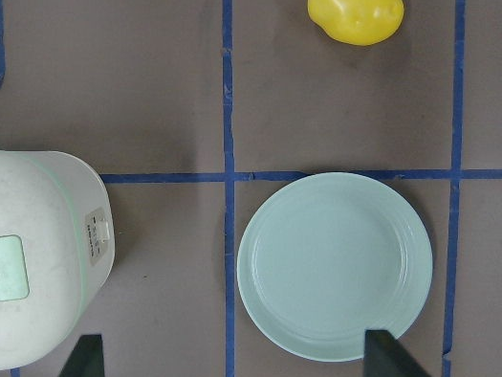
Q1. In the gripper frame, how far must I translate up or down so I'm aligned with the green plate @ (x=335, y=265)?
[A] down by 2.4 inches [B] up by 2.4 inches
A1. [A] down by 2.4 inches

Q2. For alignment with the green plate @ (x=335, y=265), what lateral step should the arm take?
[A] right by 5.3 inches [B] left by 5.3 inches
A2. [A] right by 5.3 inches

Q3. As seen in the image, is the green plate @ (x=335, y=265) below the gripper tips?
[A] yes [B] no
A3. [B] no

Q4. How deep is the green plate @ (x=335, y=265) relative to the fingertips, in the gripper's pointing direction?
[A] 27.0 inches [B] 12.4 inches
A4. [B] 12.4 inches

